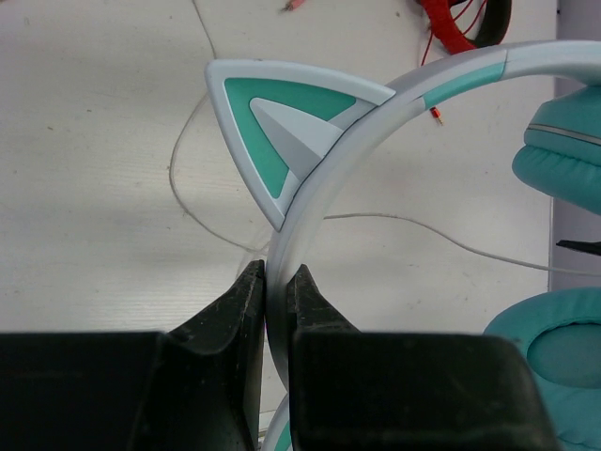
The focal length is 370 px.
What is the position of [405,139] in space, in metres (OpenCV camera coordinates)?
(0.146, -0.117, 0.482)

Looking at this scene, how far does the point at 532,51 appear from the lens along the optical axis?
0.099 meters

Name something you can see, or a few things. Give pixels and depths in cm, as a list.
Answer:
- ear cushions (563, 160): 11.6 cm
- headphones (376, 103): 10.3 cm

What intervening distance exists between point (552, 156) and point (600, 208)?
0.021m

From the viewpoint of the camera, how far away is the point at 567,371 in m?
0.153

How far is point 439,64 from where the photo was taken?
103 millimetres

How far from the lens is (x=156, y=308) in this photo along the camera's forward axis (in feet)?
1.095

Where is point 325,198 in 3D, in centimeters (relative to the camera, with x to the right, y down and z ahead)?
(1.0, -0.9, 11.2)

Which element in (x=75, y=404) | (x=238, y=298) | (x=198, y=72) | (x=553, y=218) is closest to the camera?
(x=75, y=404)

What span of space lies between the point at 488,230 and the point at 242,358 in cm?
59.4

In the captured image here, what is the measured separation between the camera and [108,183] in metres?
0.313

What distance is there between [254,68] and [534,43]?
0.077 meters

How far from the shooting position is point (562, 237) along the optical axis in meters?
0.700

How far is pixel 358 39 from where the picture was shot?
17.41 inches

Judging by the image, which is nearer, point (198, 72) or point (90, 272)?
point (90, 272)

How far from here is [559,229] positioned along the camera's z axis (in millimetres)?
702

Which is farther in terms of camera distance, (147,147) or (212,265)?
(212,265)

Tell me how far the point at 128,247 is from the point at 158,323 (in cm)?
7.4
